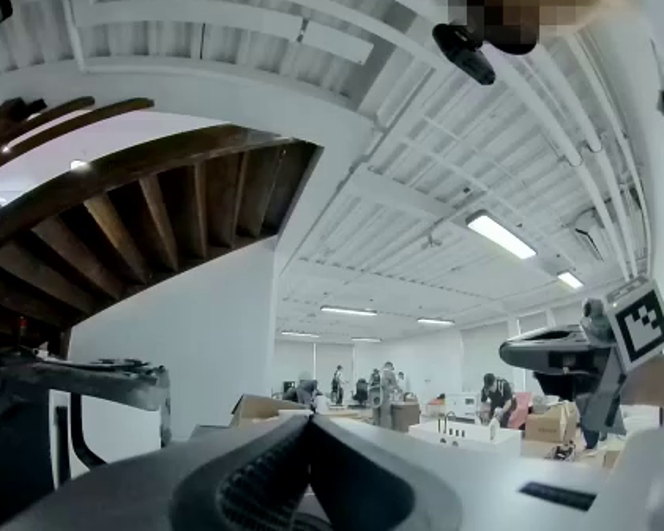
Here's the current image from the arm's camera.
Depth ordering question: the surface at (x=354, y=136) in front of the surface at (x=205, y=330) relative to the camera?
yes
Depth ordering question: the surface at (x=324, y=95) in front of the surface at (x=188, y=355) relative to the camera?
yes
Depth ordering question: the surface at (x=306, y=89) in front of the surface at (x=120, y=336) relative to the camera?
yes
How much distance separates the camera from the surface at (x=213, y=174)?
about 4 feet
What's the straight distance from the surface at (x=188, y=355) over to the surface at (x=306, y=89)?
about 7 feet
